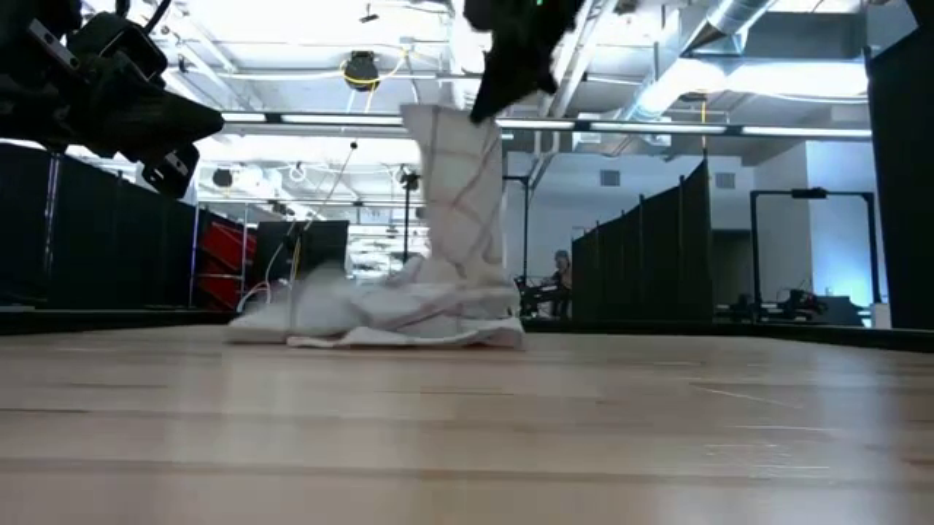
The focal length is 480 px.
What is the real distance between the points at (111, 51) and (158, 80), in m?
0.053
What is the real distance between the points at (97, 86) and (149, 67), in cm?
8.7
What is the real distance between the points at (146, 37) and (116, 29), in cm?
2.4
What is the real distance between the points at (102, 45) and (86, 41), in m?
0.012
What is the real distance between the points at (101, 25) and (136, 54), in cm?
2.8
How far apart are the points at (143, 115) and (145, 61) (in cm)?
9.1
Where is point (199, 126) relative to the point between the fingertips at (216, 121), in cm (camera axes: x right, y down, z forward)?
-1.0, 0.5, -0.7
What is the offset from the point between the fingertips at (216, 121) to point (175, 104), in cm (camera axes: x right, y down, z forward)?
-2.7, -1.1, -0.8
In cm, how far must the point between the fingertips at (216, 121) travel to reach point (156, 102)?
4.3
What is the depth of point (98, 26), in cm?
37.5
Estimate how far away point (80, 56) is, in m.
0.357
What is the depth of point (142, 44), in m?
0.396
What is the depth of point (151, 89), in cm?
35.8
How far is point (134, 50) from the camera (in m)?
0.393
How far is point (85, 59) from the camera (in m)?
0.356
